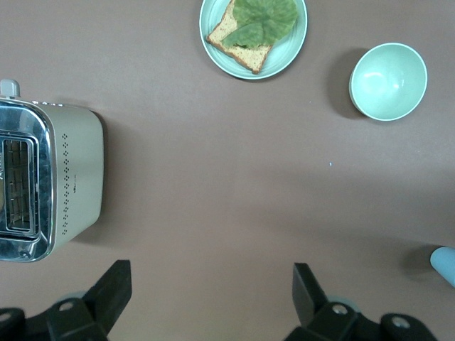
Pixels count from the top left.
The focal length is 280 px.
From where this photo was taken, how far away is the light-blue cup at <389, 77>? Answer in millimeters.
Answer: Approximately 525 mm.
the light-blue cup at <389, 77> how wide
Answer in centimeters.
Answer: About 13.3 cm.
